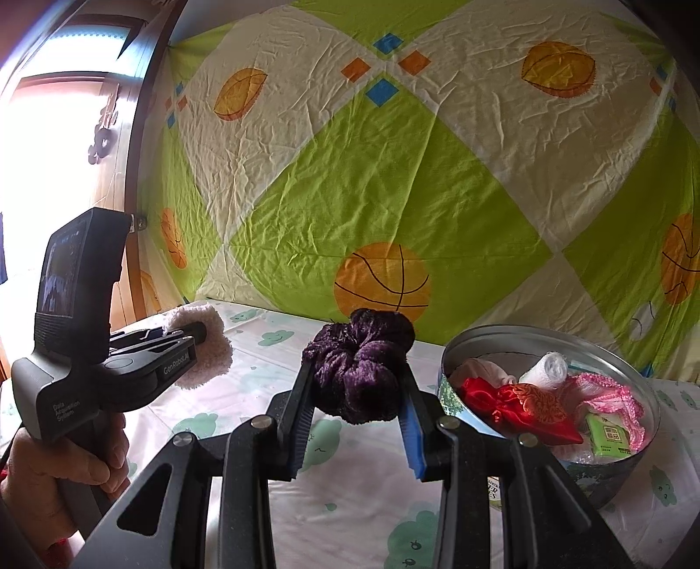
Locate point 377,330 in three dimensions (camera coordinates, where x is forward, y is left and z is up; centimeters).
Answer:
(12.3, -1.1, -1.3)

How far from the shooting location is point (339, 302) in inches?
17.09

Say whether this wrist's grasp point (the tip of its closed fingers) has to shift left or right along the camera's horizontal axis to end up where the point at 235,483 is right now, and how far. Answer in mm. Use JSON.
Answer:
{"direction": "left", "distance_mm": 30}

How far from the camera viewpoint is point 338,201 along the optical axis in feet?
1.210

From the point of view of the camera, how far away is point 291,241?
1.378 ft

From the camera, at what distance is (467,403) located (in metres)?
0.188

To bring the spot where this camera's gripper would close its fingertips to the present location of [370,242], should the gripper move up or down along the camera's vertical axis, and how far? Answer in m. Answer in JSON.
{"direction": "up", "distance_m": 0.119}

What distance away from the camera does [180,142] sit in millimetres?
466

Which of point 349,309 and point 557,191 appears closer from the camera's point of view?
point 557,191

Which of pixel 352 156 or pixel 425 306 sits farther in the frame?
pixel 425 306

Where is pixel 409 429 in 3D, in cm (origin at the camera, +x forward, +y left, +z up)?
(8.3, -1.9, -4.4)

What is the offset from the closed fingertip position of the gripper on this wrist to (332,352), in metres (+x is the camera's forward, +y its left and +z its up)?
(-0.010, 0.010, 0.013)

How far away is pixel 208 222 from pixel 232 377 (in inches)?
13.88

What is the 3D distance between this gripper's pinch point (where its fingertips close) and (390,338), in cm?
2.6

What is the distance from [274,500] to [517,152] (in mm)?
444

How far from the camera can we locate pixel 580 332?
0.308 m

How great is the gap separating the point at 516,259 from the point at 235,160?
49.7 cm

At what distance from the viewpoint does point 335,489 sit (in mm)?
167

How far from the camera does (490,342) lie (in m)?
0.330

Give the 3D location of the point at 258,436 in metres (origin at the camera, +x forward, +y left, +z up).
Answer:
(0.069, 0.028, -0.040)

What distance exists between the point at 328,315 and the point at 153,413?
320mm

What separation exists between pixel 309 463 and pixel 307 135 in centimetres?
42.5

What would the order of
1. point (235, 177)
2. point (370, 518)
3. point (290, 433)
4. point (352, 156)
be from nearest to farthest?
1. point (290, 433)
2. point (370, 518)
3. point (352, 156)
4. point (235, 177)

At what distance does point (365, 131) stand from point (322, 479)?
1.337 feet

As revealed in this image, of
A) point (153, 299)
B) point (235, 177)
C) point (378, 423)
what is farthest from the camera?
point (153, 299)

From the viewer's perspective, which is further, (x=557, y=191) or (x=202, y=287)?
(x=202, y=287)

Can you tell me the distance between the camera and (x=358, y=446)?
21.4 centimetres
